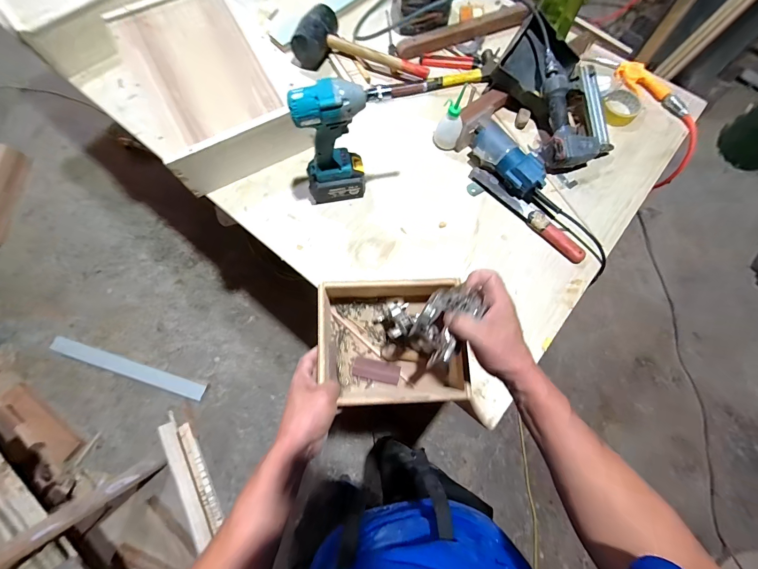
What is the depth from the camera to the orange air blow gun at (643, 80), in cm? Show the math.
Opposite edges: (601, 58), (681, 118)
Physical span parallel to the image plane ≈ 26.3 cm
Span in the image = √((681 - 601)² + (118 - 58)²) = 100 px
Focal length ≈ 330 px
Depth = focal length × physical span / span in the image = 330 × 26.3 / 100 = 86.8 cm
